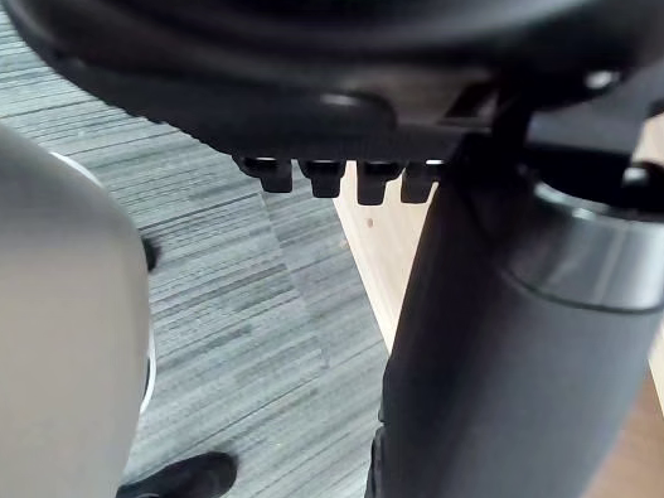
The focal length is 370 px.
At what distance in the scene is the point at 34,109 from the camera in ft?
1.680

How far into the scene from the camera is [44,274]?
150 millimetres

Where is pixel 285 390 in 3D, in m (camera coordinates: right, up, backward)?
(-0.075, -0.231, -0.622)

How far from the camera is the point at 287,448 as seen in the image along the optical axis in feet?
2.036

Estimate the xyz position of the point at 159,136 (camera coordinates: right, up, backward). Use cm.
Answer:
(-25.0, 16.3, -56.6)

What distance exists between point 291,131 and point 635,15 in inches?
1.76

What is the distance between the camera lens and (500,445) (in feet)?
0.168

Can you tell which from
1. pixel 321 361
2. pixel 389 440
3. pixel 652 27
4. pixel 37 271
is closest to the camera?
pixel 652 27

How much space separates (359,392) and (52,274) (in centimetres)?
59.7

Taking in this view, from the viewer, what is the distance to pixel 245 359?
1.969ft

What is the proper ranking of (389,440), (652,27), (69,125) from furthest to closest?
(69,125)
(389,440)
(652,27)

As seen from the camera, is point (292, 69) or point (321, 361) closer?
point (292, 69)

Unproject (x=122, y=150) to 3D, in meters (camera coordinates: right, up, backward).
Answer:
(-0.292, 0.138, -0.548)

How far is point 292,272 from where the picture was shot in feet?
2.081

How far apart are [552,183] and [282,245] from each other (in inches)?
23.32

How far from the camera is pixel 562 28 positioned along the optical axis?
0.037 m

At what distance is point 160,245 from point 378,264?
1.102ft

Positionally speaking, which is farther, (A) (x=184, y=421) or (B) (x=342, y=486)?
(B) (x=342, y=486)

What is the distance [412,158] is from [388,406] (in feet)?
0.156

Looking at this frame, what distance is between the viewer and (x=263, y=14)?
4.0cm

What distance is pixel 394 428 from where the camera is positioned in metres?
0.067

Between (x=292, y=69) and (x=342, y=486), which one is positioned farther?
(x=342, y=486)
